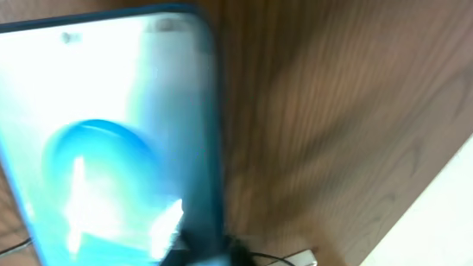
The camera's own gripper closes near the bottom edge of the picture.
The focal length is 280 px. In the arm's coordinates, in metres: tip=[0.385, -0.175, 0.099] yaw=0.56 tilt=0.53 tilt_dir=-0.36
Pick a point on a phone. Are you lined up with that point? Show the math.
Phone: pixel (95, 83)
Where the gripper would land: (205, 251)
Error right in the image: about -0.021 m
Error up in the image: about 0.042 m
Image right, in the arm's axes = (cos(yaw), sin(yaw)) = (cos(0.56), sin(0.56)) = (0.847, 0.531)
Image up, in the arm's axes = (-sin(yaw), cos(yaw)) = (-0.531, 0.847)
Move = error right * image right + error up * image up = -0.021 * (0.847, 0.531) + 0.042 * (-0.531, 0.847) = (-0.040, 0.024) m
Goal = tip + move = (0.385, -0.175) + (-0.040, 0.024) = (0.345, -0.151) m
Length of the move = sqrt((-0.040)^2 + 0.024^2) = 0.047 m
Lined up (within 0.02 m)? 0.047 >= 0.02, so no
